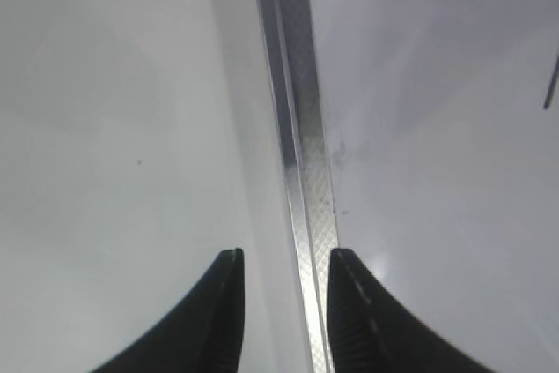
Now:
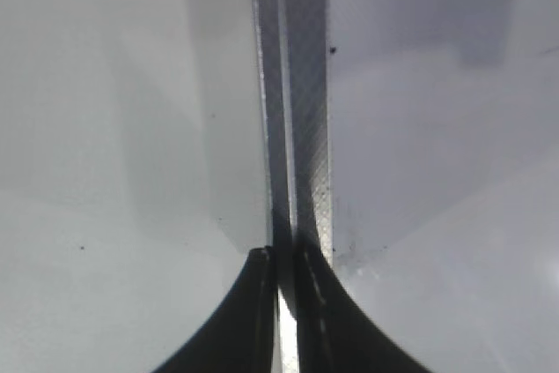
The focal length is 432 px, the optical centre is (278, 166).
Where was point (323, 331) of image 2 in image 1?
on the gripper
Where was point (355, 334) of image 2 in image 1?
on the gripper
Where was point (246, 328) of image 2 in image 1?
on the gripper
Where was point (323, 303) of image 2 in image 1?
on the gripper
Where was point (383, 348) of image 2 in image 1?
on the gripper
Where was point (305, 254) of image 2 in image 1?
on the gripper
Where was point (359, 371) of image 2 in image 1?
on the gripper
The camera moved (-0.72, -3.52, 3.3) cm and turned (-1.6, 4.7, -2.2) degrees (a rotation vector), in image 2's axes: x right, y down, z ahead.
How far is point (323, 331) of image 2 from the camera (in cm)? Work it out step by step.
Same point in image 1: it moves with the camera, so can't triangulate
Depth ≈ 7.8 cm
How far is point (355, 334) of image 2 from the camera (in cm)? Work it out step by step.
Same point in image 1: it moves with the camera, so can't triangulate
Depth ≈ 7.7 cm
